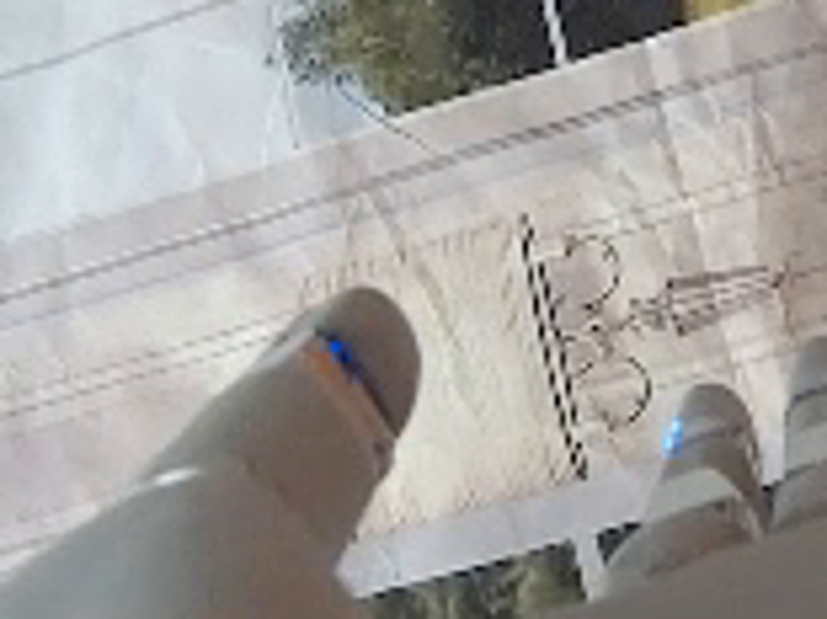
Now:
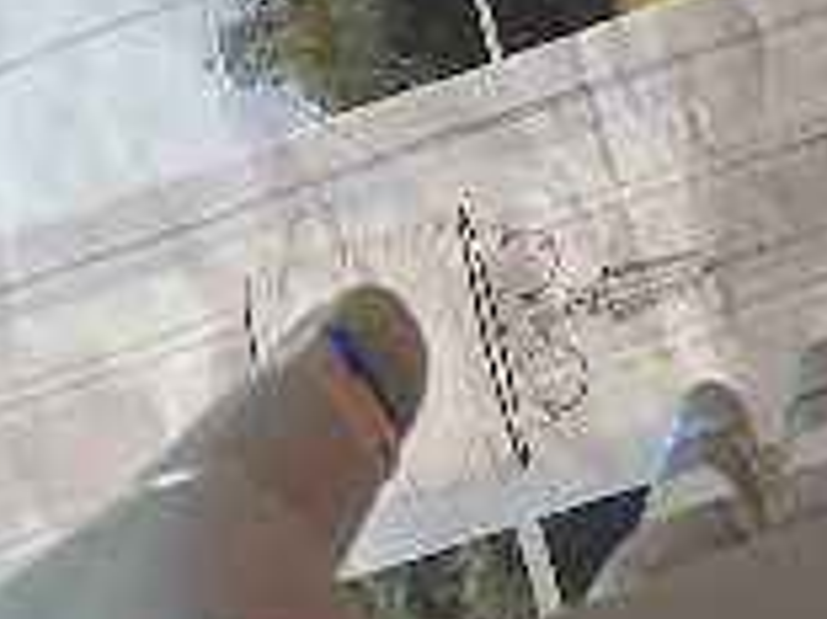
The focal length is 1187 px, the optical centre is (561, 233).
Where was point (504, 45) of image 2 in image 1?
[571, 50]
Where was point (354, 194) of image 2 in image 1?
[417, 197]
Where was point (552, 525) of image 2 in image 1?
[609, 539]
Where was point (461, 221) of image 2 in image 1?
[522, 228]
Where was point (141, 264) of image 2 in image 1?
[200, 259]
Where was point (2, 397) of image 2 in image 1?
[57, 389]
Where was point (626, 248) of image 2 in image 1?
[691, 260]
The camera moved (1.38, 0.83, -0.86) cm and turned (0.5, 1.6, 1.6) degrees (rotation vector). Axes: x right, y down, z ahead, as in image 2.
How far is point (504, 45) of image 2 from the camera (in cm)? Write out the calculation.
Same point in image 1: (571, 50)
Lens distortion: small, but non-square pixels can throw off triangulation
Depth: about 55.4 cm
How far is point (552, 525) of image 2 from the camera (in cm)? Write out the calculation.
Same point in image 1: (609, 539)
Lens distortion: small, but non-square pixels can throw off triangulation
Depth: about 52.4 cm
